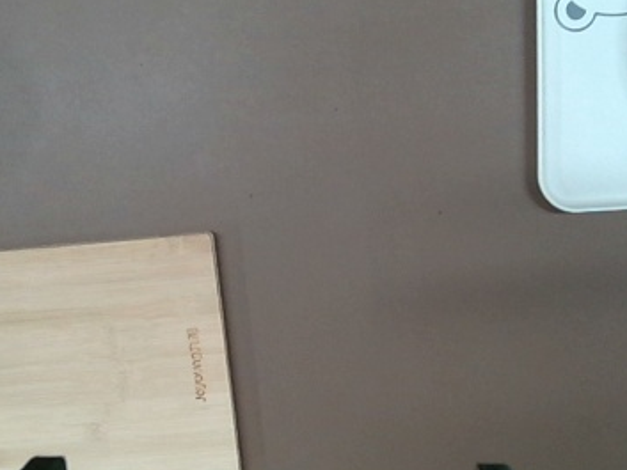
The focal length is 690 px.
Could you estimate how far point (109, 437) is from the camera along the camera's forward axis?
0.64m

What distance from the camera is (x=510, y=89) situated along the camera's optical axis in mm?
594

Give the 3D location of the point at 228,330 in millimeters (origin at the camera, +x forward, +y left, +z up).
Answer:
(630, 78, -88)

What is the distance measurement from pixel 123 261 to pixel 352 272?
204 mm

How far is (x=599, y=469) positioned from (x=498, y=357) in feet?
0.49

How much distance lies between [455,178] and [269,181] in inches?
6.46

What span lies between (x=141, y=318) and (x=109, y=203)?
0.11 m

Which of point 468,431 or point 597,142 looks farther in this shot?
point 468,431

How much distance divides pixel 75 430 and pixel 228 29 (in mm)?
389

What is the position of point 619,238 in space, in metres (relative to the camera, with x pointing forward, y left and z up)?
(0.610, -0.272, -0.003)

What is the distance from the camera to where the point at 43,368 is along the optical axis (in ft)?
2.05

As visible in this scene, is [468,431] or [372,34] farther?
[468,431]

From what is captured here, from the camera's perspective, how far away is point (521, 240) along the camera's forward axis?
0.61 meters

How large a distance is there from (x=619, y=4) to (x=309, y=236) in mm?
329

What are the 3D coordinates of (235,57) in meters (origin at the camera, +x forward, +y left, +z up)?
(0.593, 0.067, 0.153)

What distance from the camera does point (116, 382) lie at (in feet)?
2.06

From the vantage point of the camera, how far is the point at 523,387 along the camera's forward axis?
63.2 cm

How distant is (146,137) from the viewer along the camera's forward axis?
0.60 m

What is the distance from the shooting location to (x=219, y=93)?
1.961ft

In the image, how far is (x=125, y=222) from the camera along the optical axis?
616 millimetres
